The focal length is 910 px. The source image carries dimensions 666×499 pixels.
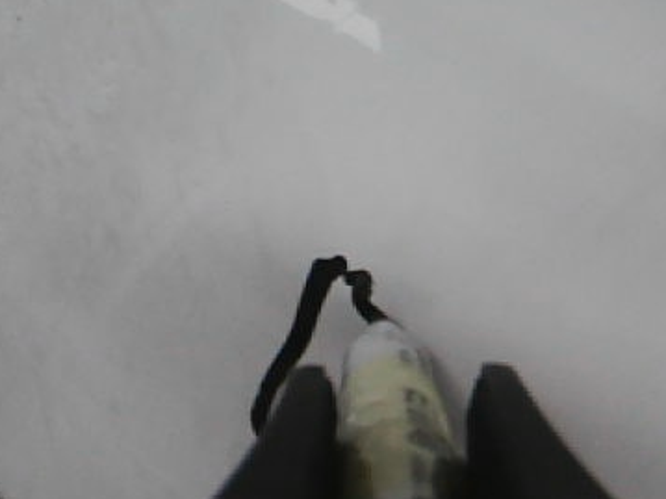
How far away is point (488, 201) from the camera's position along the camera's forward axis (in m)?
0.172

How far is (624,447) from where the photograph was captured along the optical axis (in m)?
0.165

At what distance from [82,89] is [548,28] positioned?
11.4 centimetres

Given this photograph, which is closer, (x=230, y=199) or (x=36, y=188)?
(x=230, y=199)

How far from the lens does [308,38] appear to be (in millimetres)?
187

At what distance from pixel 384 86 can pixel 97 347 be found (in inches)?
3.90

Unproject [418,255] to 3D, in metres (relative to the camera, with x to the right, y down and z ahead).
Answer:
(0.017, 0.001, 0.181)

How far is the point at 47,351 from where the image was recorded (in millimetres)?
235

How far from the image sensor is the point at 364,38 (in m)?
0.181

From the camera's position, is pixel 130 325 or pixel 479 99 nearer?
pixel 479 99

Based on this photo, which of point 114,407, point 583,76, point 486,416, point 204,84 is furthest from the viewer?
point 114,407

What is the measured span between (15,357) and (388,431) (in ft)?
0.527

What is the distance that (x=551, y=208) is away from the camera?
166 mm

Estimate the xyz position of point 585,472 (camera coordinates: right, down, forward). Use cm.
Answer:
(2.5, 2.2, 8.9)

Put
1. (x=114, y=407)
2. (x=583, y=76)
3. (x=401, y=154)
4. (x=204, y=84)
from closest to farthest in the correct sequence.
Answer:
(x=583, y=76), (x=401, y=154), (x=204, y=84), (x=114, y=407)

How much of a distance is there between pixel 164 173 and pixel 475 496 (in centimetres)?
14.1

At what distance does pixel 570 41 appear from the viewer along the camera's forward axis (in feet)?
0.525

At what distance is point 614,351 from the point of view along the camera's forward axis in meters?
0.163

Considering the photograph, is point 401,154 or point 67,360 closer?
point 401,154

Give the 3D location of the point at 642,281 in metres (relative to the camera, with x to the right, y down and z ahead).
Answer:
(0.055, 0.006, 0.159)

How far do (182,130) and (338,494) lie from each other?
5.28 inches

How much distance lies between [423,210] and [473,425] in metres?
0.082

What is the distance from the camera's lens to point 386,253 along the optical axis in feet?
0.605
